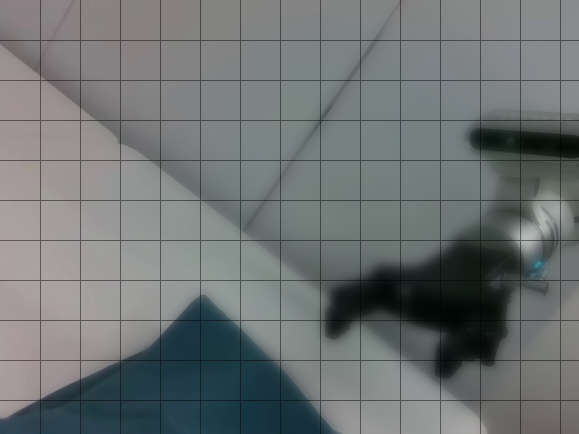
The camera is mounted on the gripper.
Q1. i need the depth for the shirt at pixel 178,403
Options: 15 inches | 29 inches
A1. 15 inches

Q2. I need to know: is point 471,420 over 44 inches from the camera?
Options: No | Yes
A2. No

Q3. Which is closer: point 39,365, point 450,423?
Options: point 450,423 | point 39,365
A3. point 39,365

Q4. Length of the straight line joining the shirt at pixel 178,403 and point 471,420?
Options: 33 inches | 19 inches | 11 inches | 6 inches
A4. 19 inches

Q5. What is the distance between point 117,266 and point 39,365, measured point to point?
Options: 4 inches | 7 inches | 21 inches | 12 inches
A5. 7 inches

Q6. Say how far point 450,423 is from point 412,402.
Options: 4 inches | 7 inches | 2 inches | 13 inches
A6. 2 inches

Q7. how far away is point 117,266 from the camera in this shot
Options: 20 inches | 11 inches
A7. 20 inches

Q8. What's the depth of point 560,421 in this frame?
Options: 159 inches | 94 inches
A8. 94 inches

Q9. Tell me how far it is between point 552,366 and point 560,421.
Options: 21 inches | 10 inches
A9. 10 inches

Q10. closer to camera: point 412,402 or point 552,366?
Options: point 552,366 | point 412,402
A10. point 412,402

